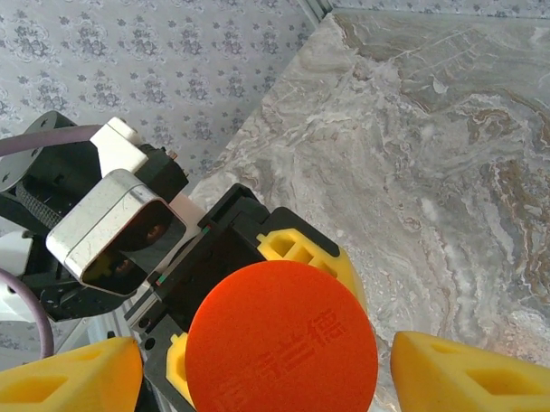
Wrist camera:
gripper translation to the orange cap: Right by 0.1 in; up by 0.2 in; back by 0.2 in
